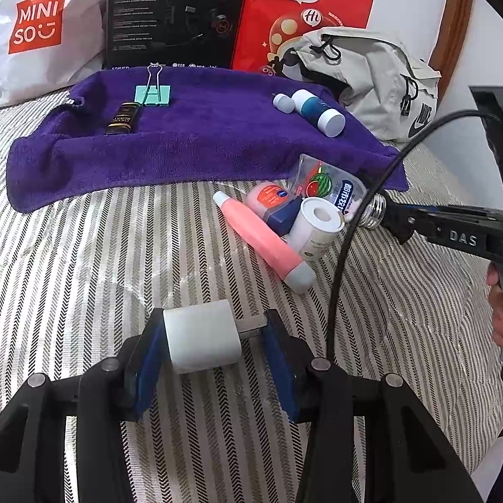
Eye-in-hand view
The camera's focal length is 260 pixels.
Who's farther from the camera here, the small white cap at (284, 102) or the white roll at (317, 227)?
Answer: small white cap
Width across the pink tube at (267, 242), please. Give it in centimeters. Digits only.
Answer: 1.6
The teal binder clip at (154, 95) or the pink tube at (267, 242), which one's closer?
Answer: pink tube
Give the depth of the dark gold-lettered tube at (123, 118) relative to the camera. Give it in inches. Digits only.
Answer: 8.6
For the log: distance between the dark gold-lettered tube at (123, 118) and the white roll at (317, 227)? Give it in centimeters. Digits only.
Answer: 20.5
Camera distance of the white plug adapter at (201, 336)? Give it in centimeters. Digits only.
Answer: 9.7
